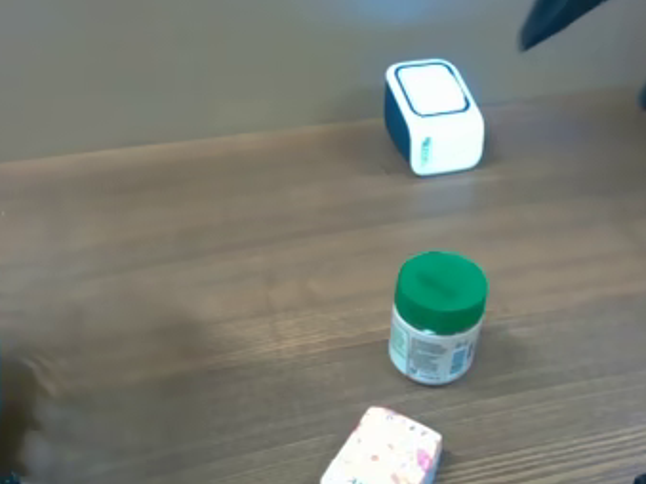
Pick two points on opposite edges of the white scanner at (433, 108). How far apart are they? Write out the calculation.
Real span ≈ 13.7 cm
Opposite edges: (426, 60), (443, 173)
Apparent span = √((443 − 426)² + (173 − 60)²) = 114 px
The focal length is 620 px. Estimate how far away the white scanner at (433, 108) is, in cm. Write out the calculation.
Depth = focal length × real span / apparent span = 620 × 13.7 / 114 = 74.5 cm
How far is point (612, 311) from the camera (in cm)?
54.4
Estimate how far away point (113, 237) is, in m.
0.623
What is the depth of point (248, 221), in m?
0.640
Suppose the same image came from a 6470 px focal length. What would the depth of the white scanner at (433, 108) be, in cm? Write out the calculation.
Depth = focal length × real span / apparent span = 6470 × 13.7 / 114 = 777.5 cm
